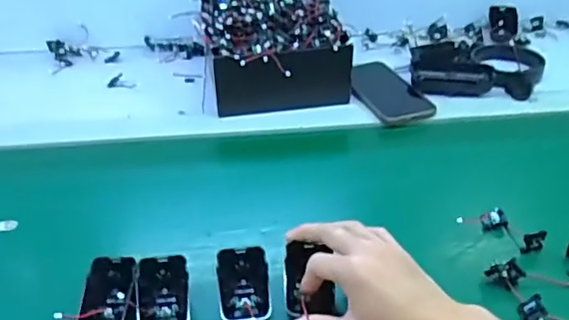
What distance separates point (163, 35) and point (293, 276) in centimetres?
58.2

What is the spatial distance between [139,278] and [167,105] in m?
0.354

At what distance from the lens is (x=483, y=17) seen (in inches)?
38.34

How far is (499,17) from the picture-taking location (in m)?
0.942

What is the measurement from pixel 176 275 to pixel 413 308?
0.679ft

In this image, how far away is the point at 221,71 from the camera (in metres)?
0.713

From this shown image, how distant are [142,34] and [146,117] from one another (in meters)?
0.236

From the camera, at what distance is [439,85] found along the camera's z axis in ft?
2.655

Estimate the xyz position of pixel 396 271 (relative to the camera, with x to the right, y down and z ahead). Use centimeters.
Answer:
(8.4, 8.5, 42.6)

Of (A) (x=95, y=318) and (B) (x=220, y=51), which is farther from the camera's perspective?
(B) (x=220, y=51)

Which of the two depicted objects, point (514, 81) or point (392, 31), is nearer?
point (514, 81)

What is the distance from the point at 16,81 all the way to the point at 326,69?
1.540 ft

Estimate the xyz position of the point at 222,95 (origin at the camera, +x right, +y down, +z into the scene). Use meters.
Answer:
(-0.081, -0.083, 0.728)

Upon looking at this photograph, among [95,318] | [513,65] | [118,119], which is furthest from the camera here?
[513,65]

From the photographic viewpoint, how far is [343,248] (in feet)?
1.517

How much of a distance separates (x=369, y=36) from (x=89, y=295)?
0.664 metres

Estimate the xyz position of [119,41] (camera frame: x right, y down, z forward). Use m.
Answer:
(-0.272, -0.195, 0.929)

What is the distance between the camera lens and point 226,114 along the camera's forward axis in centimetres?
74.5

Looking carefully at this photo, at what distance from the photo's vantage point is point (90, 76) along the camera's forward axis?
2.811 feet

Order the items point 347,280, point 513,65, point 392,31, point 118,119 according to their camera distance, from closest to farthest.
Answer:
point 347,280 < point 118,119 < point 513,65 < point 392,31

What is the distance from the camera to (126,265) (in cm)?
48.3

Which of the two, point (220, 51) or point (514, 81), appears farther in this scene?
point (514, 81)

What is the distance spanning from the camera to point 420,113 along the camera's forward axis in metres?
0.749
